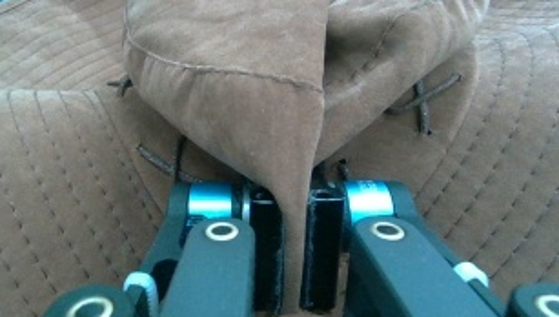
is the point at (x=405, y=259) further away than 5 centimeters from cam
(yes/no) Yes.
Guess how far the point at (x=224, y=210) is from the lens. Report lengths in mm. Depth: 85 millimeters.
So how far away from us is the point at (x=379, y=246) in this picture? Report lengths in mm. The point at (x=379, y=246) sits about 72 millimeters away.
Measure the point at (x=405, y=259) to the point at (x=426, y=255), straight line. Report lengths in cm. I get 0.4 centimeters.
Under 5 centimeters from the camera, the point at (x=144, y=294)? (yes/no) No.
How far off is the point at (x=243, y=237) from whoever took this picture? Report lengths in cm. I'd say 7.2 centimeters.
